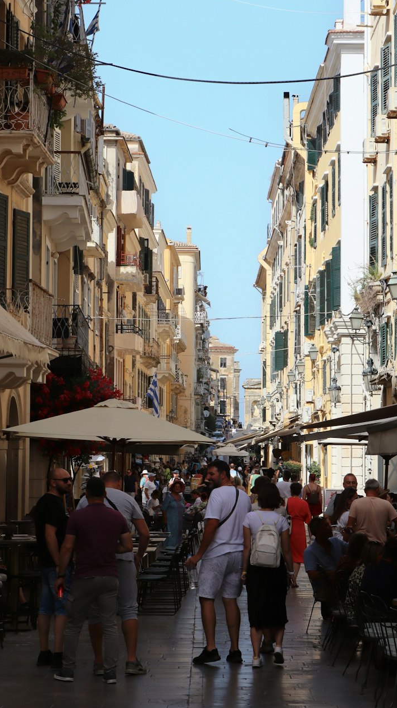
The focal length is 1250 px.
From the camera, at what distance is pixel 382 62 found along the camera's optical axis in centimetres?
3256

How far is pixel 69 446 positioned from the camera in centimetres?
2538

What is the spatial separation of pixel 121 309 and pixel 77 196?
2896 cm

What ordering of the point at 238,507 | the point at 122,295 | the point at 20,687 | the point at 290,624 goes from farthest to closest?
1. the point at 122,295
2. the point at 290,624
3. the point at 238,507
4. the point at 20,687

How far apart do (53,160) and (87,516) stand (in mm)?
12734

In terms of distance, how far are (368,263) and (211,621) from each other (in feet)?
85.2

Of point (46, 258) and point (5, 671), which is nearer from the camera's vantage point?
point (5, 671)

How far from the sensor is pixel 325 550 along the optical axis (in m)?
15.1

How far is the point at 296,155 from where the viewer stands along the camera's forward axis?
56.5 metres

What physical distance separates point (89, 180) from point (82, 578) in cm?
2835

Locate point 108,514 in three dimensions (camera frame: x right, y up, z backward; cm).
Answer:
(-79, -141, -1096)

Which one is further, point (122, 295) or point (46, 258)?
point (122, 295)

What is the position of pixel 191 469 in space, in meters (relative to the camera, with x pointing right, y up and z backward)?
(-0.42, -7.26, -78.64)

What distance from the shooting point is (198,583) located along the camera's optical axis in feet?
40.6

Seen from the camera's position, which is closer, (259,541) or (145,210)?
(259,541)

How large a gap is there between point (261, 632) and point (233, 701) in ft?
8.27

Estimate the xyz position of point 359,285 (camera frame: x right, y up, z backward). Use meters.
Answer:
(4.87, 2.09, -37.92)

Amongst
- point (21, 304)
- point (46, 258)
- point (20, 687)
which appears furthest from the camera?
point (46, 258)

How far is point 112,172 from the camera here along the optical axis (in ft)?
182

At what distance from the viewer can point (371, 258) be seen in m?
34.5

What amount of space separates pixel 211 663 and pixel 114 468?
691cm

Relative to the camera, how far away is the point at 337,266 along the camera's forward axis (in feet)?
133

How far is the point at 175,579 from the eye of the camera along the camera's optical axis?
18.2 meters
